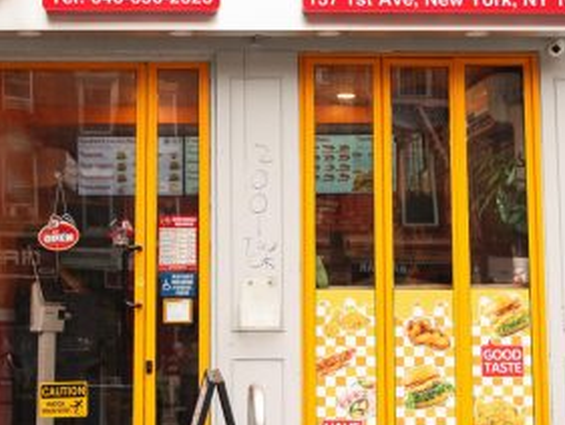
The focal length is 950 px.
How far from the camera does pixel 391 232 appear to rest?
6423 mm

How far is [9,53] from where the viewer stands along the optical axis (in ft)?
20.9

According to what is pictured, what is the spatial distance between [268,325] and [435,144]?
1.69 metres

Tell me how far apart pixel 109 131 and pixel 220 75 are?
857 mm

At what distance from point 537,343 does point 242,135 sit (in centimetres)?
239

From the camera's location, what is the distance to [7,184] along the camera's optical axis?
6456 millimetres

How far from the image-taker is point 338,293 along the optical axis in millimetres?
6359

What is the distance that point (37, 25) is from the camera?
596 centimetres

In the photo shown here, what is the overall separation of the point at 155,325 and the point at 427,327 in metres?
1.80

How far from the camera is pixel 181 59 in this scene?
6411 mm

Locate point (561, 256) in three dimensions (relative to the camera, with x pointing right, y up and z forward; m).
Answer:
(1.85, -0.29, 6.34)

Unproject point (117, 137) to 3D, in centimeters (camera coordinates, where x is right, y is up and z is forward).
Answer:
(-112, 51, 648)

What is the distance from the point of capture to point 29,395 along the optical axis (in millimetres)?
6395

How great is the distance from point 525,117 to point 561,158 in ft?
1.22

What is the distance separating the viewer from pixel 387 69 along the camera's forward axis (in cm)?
653

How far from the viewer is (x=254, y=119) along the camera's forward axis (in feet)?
20.8

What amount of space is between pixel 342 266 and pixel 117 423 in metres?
1.81

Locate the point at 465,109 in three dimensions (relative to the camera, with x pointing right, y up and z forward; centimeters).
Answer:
(126, 71, 652)
